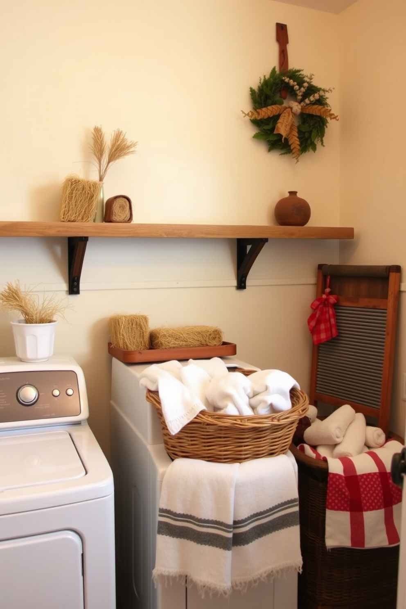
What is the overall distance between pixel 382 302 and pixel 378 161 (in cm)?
63

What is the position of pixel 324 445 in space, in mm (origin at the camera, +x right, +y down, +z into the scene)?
(446, 516, 1918)

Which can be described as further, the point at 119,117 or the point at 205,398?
the point at 119,117

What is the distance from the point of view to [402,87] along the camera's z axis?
213 cm

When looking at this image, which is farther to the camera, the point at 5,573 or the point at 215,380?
the point at 215,380

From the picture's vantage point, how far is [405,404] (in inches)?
83.9

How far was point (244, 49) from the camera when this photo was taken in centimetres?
237

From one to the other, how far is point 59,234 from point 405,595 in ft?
4.92

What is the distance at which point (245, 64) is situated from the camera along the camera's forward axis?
2.37 metres

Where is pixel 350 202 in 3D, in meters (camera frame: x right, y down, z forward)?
(0.71, -0.49, 2.51)

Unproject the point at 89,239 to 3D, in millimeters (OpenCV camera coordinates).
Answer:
(-468, -267, 2150)

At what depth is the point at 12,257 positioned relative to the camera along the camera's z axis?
2033 mm

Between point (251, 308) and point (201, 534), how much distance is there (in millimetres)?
1253

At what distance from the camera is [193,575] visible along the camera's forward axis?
4.58 ft

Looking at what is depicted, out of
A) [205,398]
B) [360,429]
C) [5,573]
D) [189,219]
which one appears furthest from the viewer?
[189,219]

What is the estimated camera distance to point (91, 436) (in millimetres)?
1660

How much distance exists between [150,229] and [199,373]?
65cm

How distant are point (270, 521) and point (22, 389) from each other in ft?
2.92

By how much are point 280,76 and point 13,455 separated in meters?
1.93

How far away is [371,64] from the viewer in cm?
232

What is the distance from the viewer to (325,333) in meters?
2.44

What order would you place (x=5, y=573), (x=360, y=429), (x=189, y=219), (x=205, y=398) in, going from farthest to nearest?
(x=189, y=219), (x=360, y=429), (x=205, y=398), (x=5, y=573)

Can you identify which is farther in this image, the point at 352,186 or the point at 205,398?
the point at 352,186
